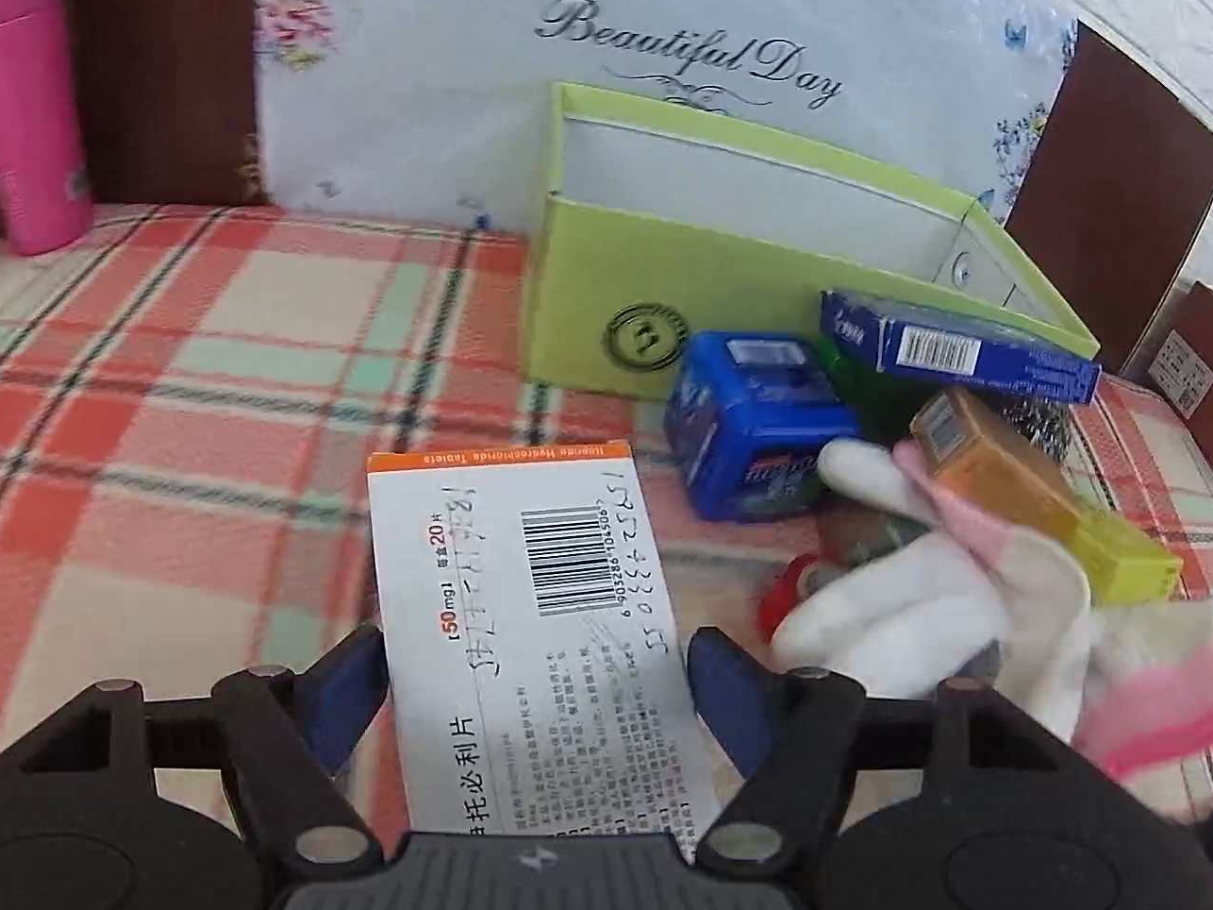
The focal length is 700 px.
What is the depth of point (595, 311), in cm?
27.0
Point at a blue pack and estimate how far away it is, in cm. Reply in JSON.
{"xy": [753, 412], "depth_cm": 23.1}
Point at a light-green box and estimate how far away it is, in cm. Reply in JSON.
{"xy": [706, 254], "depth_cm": 24.6}
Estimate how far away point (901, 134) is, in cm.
34.7
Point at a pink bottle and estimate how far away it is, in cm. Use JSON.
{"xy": [35, 83], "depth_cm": 27.2}
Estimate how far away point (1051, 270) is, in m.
0.401
